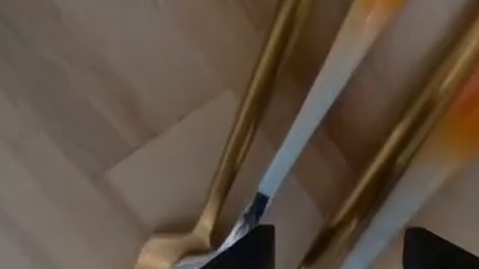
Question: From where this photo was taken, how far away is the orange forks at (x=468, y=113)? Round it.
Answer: 4 in.

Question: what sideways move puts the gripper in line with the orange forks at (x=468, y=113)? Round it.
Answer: Right by 1 in.

